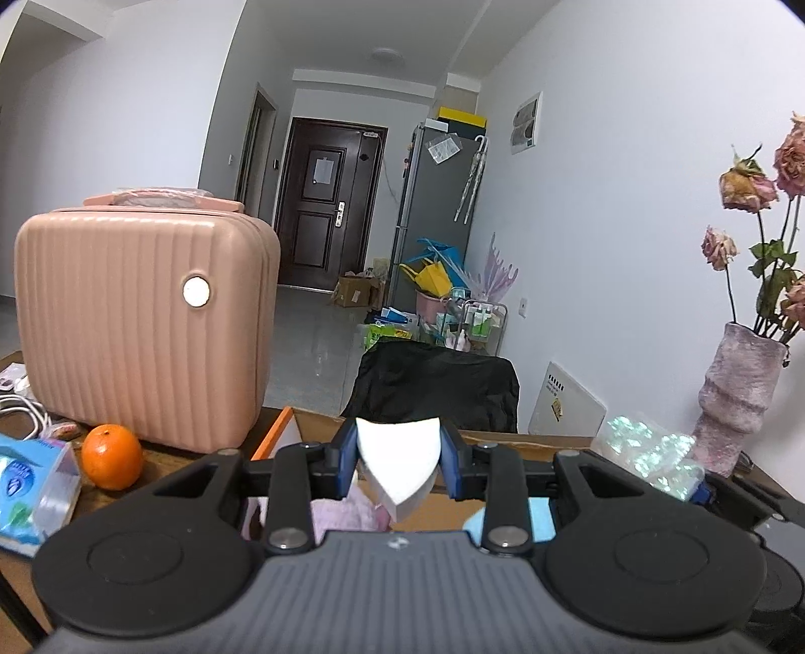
Q1. If you set aside whichever of the white foam wedge and the purple plush is farther from the camera, is the white foam wedge what remains?
A1. yes

Q2. If I add a logo on one half, which half keeps it off the part of the orange cardboard box at (274, 436), left or right?
A2. right

Q3. Because of the pink suitcase at (141, 322), which side of the frame is the safe lane, left or right?
A3. right

